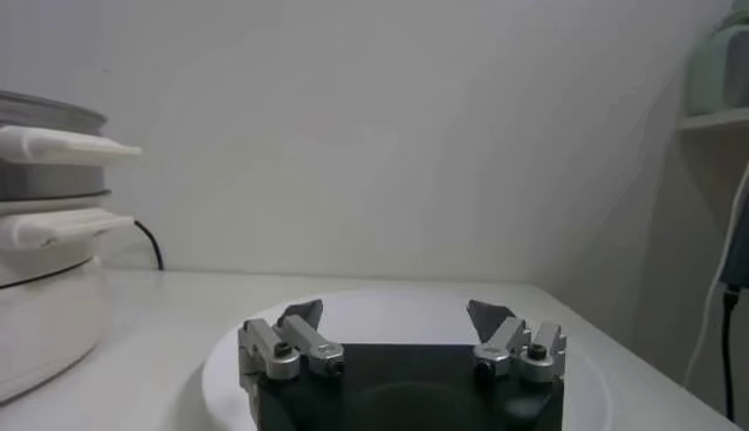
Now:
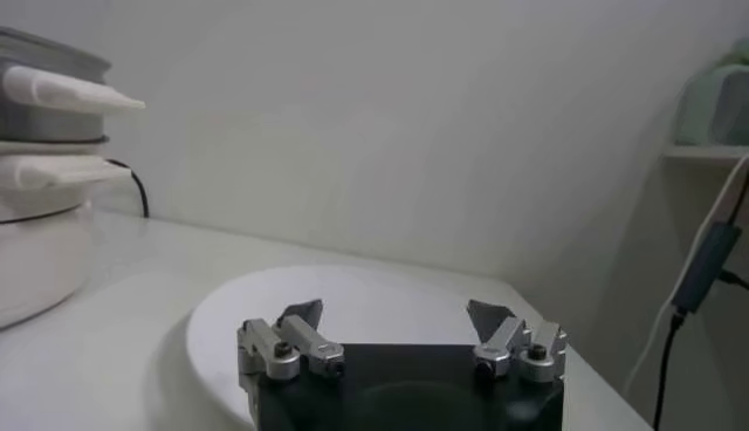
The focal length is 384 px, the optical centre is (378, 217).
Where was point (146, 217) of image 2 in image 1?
[161, 269]
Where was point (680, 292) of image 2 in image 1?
[727, 268]
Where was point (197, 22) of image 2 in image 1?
[190, 72]
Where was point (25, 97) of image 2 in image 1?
[17, 155]
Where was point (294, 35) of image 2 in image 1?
[284, 70]
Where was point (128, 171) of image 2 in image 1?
[130, 219]
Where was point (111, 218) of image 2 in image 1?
[127, 275]
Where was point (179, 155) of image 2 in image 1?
[187, 203]
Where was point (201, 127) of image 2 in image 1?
[205, 172]
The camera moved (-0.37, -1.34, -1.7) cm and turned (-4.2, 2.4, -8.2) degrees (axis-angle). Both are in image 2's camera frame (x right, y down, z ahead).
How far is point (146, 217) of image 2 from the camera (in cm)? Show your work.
Same point in image 1: (161, 269)
Lens distortion: small
Without the rotation = (161, 269) rotated by (4.2, -2.4, 8.2) degrees = (137, 208)
Shift in x = 137 − 146 = -9 px, too small to triangulate
Depth ≈ 65.1 cm
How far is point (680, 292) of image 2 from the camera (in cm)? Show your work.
Same point in image 1: (727, 268)
Lens distortion: small
Without the rotation = (727, 268) rotated by (4.2, -2.4, 8.2) degrees = (687, 284)
Shift in y = 284 − 292 = -8 px, too small to triangulate
Depth ≈ 54.6 cm
